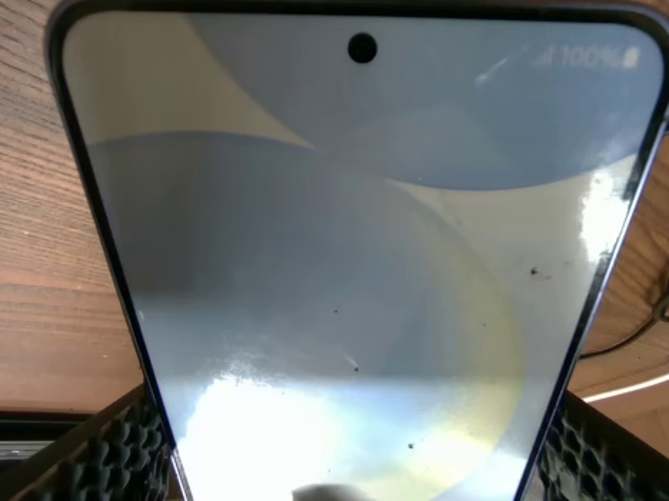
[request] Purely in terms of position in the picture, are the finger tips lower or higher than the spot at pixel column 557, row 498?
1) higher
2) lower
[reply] 1)
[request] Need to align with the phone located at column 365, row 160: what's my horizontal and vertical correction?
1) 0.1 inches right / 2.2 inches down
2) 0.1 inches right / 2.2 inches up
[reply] 2)
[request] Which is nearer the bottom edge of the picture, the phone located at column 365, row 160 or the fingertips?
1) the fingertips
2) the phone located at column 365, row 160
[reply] 1)
